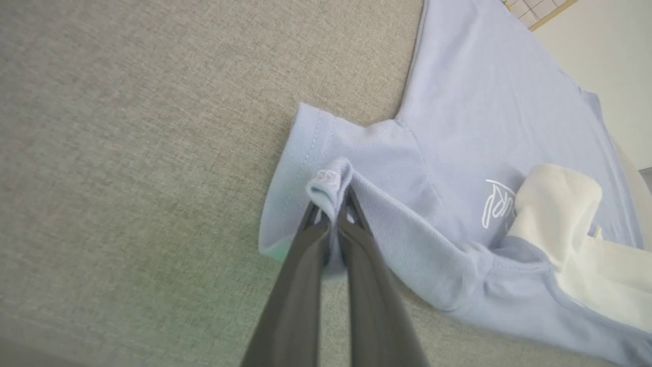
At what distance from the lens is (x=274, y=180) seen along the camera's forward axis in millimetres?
118

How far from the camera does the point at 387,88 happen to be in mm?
164

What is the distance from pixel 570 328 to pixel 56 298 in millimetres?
316

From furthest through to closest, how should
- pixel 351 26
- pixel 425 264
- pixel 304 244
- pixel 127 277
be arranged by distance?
pixel 351 26 → pixel 425 264 → pixel 127 277 → pixel 304 244

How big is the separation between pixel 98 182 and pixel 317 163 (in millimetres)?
91

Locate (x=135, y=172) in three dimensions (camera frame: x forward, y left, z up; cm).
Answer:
(10.1, 7.9, 0.1)

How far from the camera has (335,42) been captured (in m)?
0.155

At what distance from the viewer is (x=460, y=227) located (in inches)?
6.16

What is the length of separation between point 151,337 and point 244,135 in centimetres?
9.3

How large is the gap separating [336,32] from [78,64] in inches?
5.26

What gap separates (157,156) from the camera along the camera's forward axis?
0.345 feet

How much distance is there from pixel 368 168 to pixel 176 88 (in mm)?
100

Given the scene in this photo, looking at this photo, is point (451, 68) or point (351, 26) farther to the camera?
point (451, 68)

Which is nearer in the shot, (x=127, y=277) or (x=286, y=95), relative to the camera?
(x=127, y=277)

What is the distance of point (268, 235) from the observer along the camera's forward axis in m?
0.115

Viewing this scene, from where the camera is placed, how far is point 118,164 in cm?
9.9

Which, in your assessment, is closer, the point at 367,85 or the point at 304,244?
the point at 304,244

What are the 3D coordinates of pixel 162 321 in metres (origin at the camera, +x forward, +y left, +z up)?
(0.097, 0.066, -0.060)

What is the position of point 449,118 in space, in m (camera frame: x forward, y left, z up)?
(0.178, -0.090, 0.041)

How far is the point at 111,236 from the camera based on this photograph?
9.5 cm

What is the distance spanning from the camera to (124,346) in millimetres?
92

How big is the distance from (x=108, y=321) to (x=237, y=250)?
0.054 metres

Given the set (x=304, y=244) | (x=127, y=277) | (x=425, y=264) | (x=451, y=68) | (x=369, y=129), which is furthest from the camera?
(x=451, y=68)
